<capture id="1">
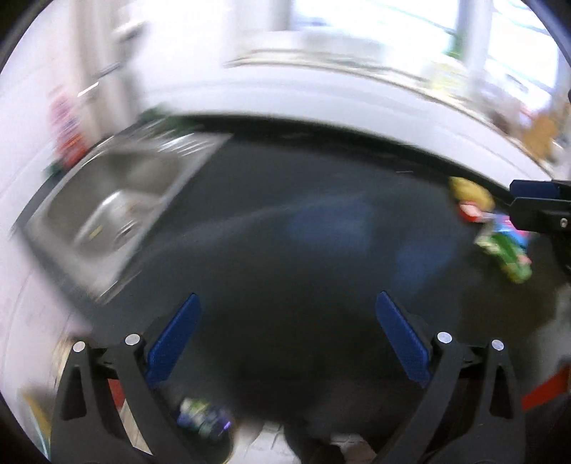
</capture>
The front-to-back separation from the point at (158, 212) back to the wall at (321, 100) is 102 mm.
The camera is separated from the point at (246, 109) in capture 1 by 456 mm.
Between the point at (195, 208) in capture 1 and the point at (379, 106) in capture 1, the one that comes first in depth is the point at (195, 208) in capture 1.
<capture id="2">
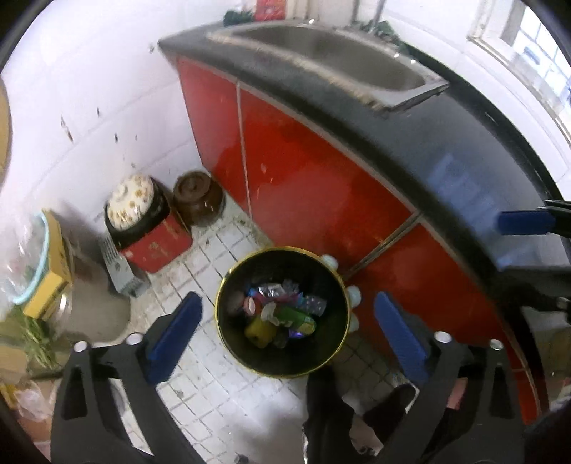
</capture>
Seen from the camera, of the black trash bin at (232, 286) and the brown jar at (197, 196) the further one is the brown jar.
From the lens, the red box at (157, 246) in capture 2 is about 735 mm away.
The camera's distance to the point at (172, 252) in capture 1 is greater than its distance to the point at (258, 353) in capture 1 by 70 mm.
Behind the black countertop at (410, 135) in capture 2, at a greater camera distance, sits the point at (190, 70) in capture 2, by 241 mm.
